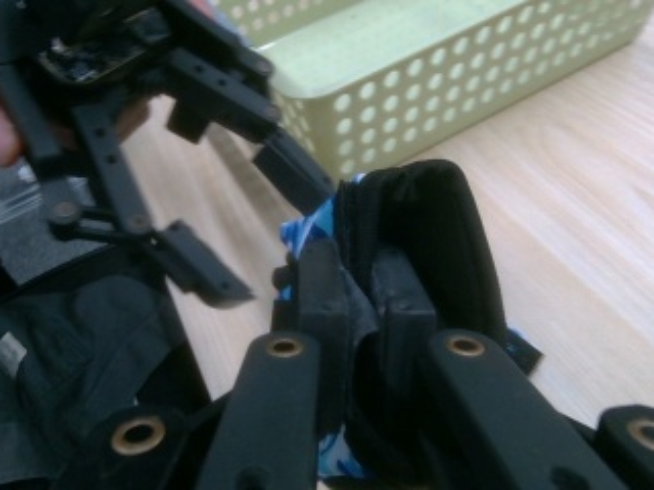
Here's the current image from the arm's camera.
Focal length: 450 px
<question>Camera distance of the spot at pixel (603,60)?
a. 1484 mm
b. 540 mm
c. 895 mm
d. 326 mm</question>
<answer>d. 326 mm</answer>
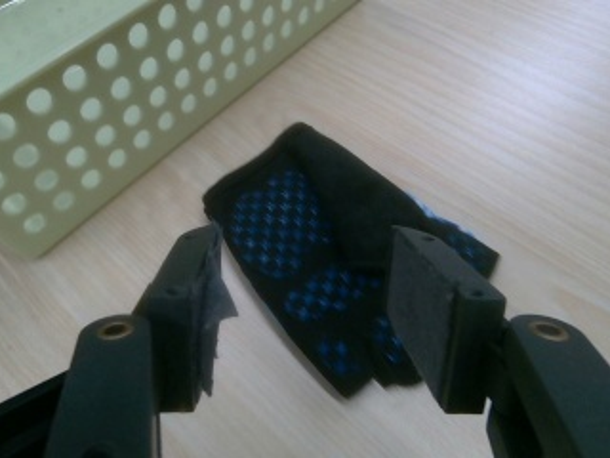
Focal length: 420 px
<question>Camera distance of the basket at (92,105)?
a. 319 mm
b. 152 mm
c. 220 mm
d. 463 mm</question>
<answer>b. 152 mm</answer>
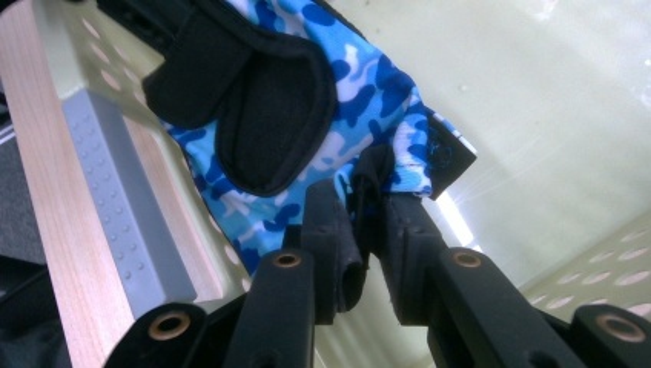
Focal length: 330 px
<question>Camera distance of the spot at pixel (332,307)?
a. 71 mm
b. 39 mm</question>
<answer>a. 71 mm</answer>
